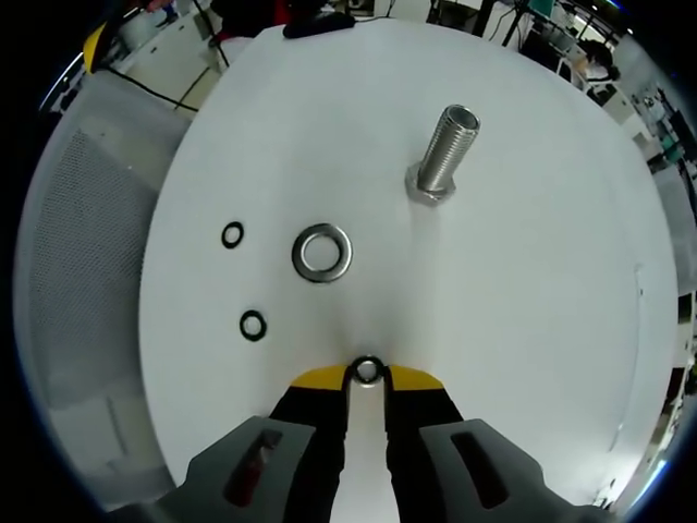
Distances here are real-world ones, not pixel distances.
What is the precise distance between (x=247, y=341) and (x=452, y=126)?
0.517 ft

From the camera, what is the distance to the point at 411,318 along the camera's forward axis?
12.7 centimetres

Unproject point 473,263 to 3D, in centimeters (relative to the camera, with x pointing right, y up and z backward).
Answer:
(7.4, 0.2, -13.3)

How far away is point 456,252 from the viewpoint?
134 mm

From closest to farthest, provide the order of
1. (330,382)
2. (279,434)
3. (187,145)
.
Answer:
(279,434), (330,382), (187,145)

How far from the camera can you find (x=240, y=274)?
132 mm

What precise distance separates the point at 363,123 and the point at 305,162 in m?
0.057

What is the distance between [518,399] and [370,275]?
14.1 cm

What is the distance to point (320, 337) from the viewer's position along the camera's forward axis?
125mm

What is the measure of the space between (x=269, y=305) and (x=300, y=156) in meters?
0.105

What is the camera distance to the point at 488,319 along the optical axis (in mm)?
126

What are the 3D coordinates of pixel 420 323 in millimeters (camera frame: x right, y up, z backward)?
(37, -32, -126)

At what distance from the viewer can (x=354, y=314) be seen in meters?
0.128

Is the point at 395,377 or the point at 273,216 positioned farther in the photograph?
the point at 273,216

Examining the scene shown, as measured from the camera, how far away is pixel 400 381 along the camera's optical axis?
8.7 centimetres

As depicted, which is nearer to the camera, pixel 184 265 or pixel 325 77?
pixel 184 265

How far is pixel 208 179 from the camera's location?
0.485ft
